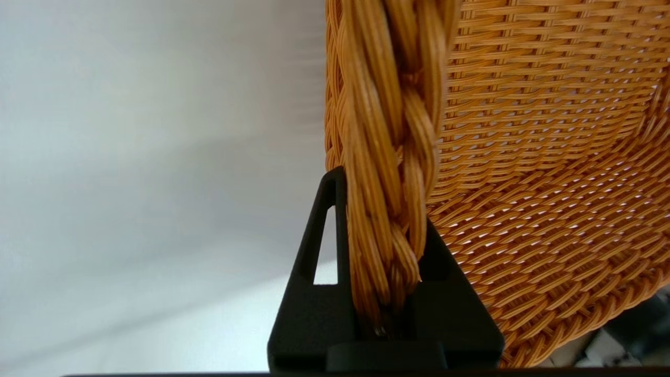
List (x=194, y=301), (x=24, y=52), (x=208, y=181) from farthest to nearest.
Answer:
(x=194, y=301) > (x=208, y=181) > (x=24, y=52)

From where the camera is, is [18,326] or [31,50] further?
[18,326]

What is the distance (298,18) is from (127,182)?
10.8 centimetres

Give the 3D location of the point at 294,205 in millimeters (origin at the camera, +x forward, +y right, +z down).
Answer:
(198, -27, 7)

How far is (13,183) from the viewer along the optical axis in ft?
0.453

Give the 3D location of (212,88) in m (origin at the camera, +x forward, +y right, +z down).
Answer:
(0.149, -0.057, -0.046)

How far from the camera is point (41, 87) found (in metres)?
0.126

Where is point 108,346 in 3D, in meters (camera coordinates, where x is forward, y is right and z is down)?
(0.198, -0.137, 0.091)

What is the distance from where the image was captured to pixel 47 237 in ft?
0.505

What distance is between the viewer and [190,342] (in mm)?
222

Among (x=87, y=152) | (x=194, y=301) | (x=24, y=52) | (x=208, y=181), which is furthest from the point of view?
(x=194, y=301)

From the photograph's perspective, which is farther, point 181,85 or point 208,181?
point 208,181

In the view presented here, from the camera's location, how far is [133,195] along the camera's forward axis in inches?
6.28

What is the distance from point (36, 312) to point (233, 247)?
101mm

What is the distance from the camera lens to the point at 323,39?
0.512 ft

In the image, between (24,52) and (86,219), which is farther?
(86,219)

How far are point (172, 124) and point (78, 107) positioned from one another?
0.113 ft

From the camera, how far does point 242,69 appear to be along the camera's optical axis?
15.0 cm

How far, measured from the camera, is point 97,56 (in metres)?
0.128

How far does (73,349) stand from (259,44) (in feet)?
0.649

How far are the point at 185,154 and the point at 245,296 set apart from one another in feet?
0.349

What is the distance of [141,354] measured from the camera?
0.211 metres
